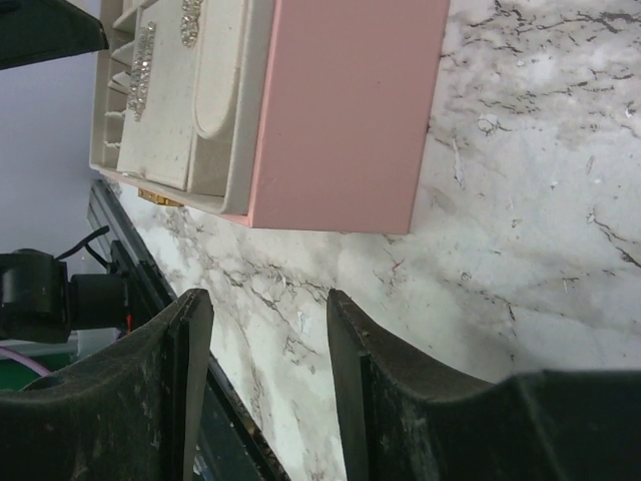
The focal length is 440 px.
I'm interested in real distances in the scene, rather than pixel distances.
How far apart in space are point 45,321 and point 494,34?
0.44 meters

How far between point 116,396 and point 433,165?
0.490 ft

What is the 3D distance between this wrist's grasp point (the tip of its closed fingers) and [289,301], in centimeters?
10.7

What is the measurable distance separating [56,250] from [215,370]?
1.701 ft

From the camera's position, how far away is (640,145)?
0.419 feet

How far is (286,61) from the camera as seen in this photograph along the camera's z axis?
132 mm

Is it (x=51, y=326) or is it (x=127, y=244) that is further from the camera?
(x=127, y=244)

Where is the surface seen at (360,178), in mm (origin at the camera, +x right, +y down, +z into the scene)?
(14, -23, 163)

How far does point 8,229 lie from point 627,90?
0.76m

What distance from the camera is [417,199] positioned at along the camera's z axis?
0.19 m

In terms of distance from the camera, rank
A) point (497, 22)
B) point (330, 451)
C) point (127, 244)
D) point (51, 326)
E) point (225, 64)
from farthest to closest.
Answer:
point (127, 244)
point (51, 326)
point (330, 451)
point (497, 22)
point (225, 64)

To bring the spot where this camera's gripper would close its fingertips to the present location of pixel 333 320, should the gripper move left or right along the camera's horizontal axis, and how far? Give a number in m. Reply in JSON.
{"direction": "right", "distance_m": 0.022}

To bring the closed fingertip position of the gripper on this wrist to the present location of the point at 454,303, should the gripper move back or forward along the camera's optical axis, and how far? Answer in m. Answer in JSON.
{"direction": "forward", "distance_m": 0.023}

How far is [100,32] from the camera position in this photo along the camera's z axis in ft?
0.65

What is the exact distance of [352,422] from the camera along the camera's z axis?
0.09m

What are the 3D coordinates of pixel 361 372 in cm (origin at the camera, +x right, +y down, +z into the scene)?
(0.7, 2.5, 8.3)

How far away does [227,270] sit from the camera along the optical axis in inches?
12.39

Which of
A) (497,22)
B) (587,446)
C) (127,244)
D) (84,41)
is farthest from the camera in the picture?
(127,244)

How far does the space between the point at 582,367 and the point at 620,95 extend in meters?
0.08

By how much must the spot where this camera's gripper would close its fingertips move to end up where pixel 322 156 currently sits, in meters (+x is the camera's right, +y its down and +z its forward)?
(0.019, -0.048, 0.001)

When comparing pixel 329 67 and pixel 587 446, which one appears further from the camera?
pixel 329 67

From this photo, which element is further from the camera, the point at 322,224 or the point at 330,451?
the point at 330,451

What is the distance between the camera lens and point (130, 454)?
0.07m

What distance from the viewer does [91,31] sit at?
0.638 feet

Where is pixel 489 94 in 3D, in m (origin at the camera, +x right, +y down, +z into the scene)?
(0.060, -0.053, 0.162)

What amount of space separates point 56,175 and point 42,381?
691 mm

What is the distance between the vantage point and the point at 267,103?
0.13 meters
